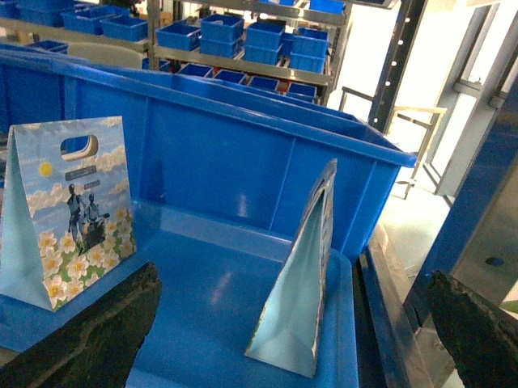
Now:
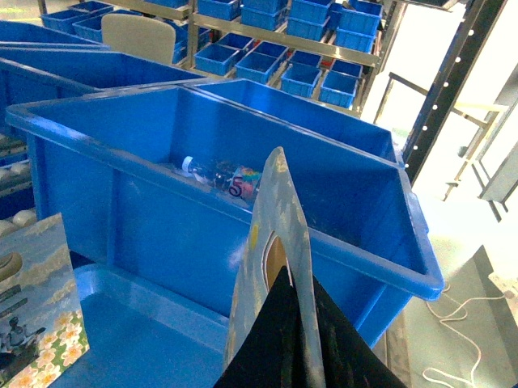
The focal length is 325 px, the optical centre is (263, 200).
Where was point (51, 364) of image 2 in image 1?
[113, 250]
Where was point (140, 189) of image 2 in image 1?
[172, 115]
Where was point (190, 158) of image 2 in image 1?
hidden
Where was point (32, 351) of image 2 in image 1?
[101, 232]
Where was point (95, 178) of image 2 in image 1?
[130, 112]
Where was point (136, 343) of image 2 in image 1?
[175, 249]
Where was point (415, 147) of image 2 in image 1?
[376, 120]
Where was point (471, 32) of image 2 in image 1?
[406, 21]
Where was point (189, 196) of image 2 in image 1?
[217, 110]
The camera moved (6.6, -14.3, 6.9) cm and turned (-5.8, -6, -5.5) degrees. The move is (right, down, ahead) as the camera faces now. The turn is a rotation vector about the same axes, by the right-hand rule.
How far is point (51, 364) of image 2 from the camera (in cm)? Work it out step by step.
Same point in image 1: (113, 250)
Lens distortion: small
Without the rotation = (113, 250) rotated by (5.8, 6, 5.5) degrees = (151, 203)
Disparity in y = 203 − 364 = -161 px
Pixels from centre = 203 − 200 = 3 px
Depth = (focal length × move down − pixels from centre × move ahead) ÷ disparity = (325 × (-14.3) − 3 × 6.9) ÷ (-161) = (-4647.5 − 20.7) ÷ (-161) = -4668.2 ÷ (-161) = 29.0 cm
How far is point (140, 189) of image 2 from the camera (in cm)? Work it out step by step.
Same point in image 1: (172, 115)
Lens distortion: small
Without the rotation = (172, 115) rotated by (5.8, 6, 5.5) degrees = (216, 74)
Disparity in y = 74 − 189 = -115 px
Pixels from centre = 74 − 200 = -126 px
Depth = (focal length × move down − pixels from centre × move ahead) ÷ disparity = (325 × (-14.3) − (-126) × 6.9) ÷ (-115) = (-4647.5 − (-869.4)) ÷ (-115) = -3778.1 ÷ (-115) = 32.9 cm
